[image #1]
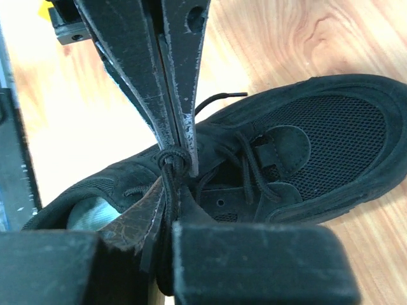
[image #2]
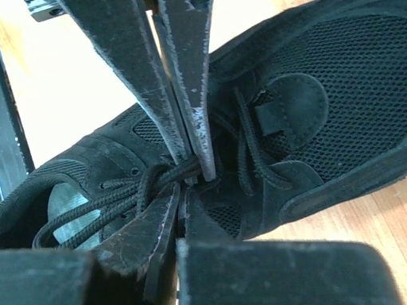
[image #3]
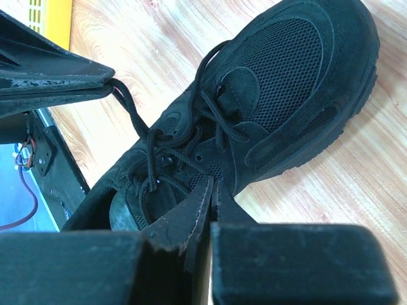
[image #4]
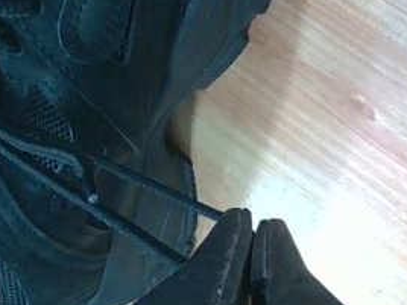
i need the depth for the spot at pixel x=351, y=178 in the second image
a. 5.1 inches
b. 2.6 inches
a
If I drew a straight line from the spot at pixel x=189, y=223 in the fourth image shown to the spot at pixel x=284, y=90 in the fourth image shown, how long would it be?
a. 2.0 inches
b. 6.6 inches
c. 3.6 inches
c
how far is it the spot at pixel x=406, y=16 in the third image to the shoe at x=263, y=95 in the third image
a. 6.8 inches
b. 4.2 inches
b
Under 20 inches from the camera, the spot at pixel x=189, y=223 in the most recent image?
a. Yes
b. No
a
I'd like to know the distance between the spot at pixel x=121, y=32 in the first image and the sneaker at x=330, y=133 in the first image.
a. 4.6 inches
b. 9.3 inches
a
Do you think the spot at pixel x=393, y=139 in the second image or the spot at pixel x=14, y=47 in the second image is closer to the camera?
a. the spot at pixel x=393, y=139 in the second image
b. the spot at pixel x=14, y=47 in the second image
a
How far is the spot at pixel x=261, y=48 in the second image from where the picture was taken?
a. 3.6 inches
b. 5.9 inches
b
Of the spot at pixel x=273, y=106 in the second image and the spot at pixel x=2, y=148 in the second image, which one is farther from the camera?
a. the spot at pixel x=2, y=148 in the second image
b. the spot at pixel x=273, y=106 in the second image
a
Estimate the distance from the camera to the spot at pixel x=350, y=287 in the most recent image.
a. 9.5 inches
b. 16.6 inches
a
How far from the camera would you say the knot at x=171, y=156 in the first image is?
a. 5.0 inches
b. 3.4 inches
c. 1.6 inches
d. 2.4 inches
a
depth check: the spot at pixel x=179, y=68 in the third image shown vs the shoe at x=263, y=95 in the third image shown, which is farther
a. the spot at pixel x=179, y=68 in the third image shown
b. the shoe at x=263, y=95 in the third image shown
a
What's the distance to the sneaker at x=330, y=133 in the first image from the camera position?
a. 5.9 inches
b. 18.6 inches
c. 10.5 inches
a
